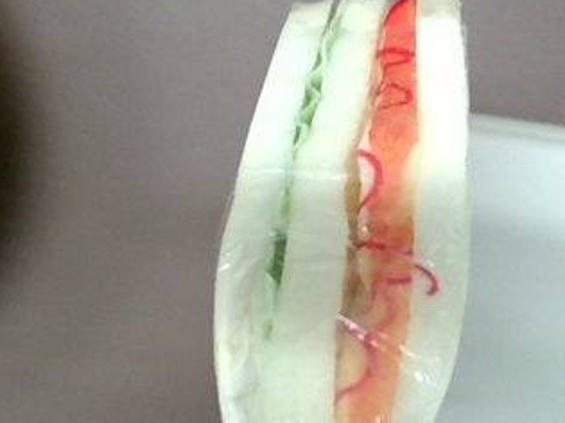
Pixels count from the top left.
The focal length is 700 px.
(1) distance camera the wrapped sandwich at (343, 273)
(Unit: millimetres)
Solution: 137mm
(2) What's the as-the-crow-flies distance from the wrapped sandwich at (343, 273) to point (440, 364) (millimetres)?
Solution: 26mm
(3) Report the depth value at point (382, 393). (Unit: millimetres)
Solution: 125mm
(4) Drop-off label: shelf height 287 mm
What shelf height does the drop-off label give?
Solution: The label gives a shelf height of 287 mm.
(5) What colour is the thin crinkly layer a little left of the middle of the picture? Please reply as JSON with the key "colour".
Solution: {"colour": "green"}
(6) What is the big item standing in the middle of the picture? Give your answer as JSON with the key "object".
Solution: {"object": "sandwich in clear plastic wrap"}
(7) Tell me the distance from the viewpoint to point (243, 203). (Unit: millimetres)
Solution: 150mm
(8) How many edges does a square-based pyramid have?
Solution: A square-based pyramid has eight edges.
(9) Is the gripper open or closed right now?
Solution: Can't tell from this view
